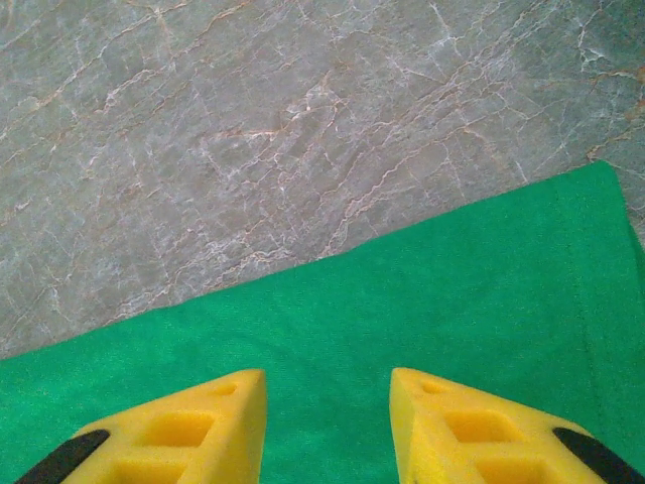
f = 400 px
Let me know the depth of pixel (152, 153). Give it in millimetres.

I'd estimate 229 mm.

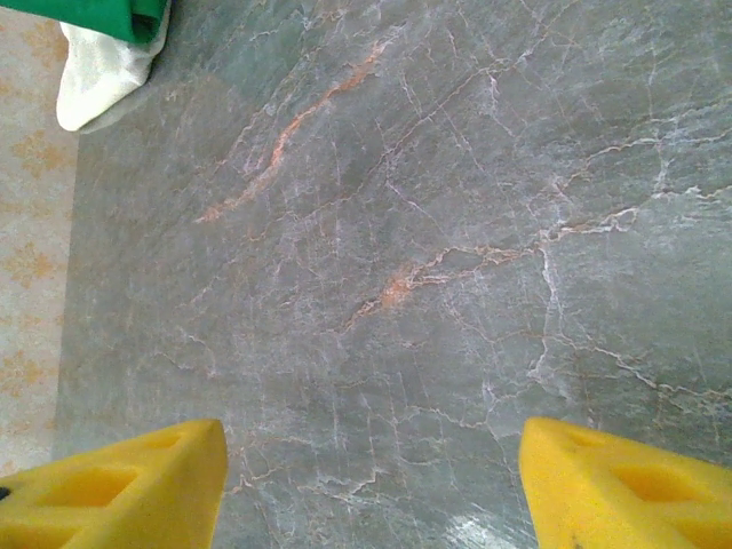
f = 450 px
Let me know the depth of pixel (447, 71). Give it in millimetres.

I'd estimate 165 mm.

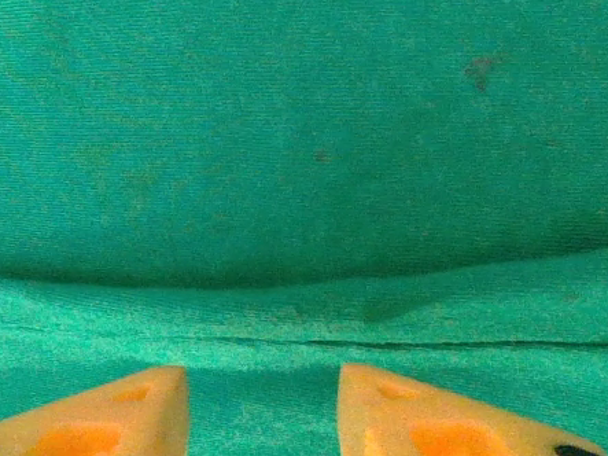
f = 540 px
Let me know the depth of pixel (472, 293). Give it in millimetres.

I'd estimate 103 mm.

